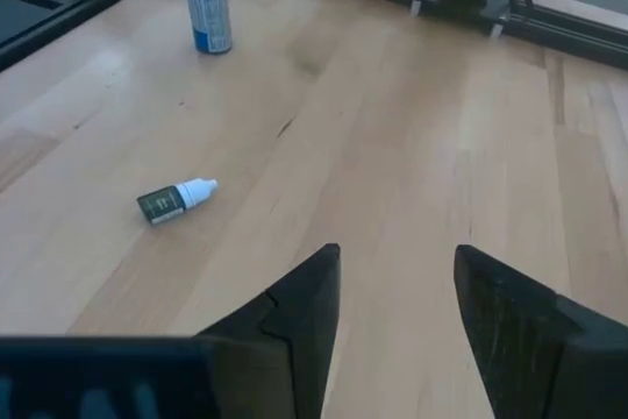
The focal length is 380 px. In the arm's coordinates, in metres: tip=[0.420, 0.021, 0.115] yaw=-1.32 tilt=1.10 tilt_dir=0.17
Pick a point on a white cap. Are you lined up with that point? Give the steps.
White cap: pixel (195, 190)
Where the gripper would land if lowered straight down: (342, 394)
Error right in the image ≈ -0.104 m
Error up in the image ≈ 0.111 m
Image right, in the arm's axes = (cos(yaw), sin(yaw)) = (cos(-1.32), sin(-1.32)) = (0.248, -0.969)
Image up, in the arm's axes = (-sin(yaw), cos(yaw)) = (0.969, 0.248)
Move = error right × image right + error up × image up = -0.104 × (0.248, -0.969) + 0.111 × (0.969, 0.248) = (0.082, 0.128) m
Goal = tip + move = (0.420, 0.021) + (0.082, 0.128) = (0.502, 0.149) m
Length of the move = √(0.082² + 0.128²) = 0.152 m
Lined up (within 0.02 m)? 0.152 ≥ 0.02, so no
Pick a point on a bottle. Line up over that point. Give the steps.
Bottle: pixel (162, 204)
Where the gripper would land if lowered straight down: (342, 394)
Error right in the image ≈ -0.120 m
Error up in the image ≈ 0.097 m
Image right, in the arm's axes = (cos(yaw), sin(yaw)) = (cos(-1.32), sin(-1.32)) = (0.248, -0.969)
Image up, in the arm's axes = (-sin(yaw), cos(yaw)) = (0.969, 0.248)
Move = error right × image right + error up × image up = -0.120 × (0.248, -0.969) + 0.097 × (0.969, 0.248) = (0.064, 0.140) m
Goal = tip + move = (0.420, 0.021) + (0.064, 0.140) = (0.484, 0.161) m
Length of the move = √(0.064² + 0.140²) = 0.154 m
Lined up already (within 0.02 m)? 0.154 ≥ 0.02, so no
